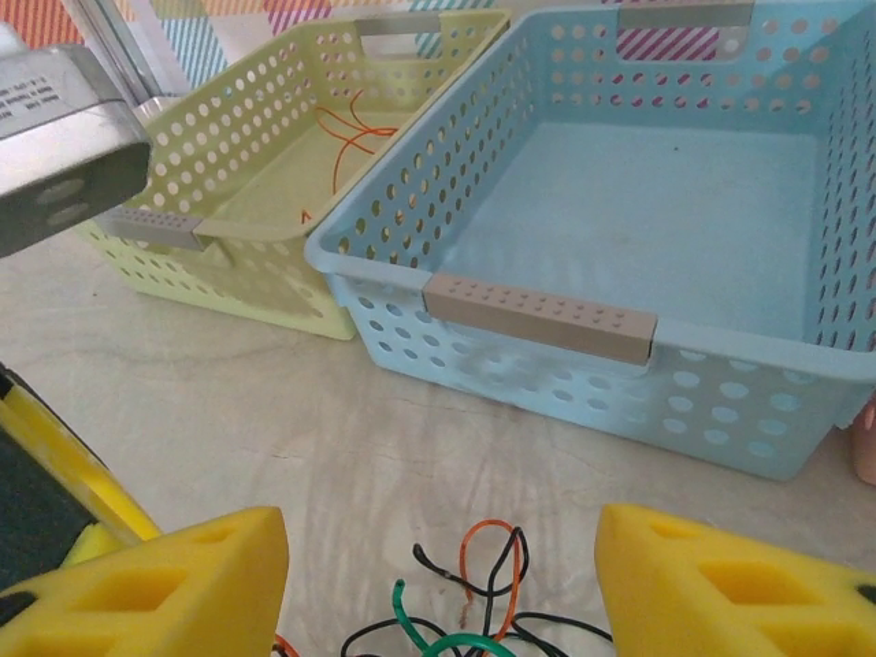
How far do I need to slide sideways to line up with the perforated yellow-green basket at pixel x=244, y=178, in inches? left 6.4 in
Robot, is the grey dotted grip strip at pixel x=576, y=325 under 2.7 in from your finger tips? no
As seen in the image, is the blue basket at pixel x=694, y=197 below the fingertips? no
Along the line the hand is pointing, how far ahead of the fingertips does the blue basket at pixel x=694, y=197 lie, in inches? 10.5 in
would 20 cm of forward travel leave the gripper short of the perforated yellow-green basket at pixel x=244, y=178 yes
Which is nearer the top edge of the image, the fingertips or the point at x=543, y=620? the fingertips
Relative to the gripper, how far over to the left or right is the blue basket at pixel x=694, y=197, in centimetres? right 16.0 cm
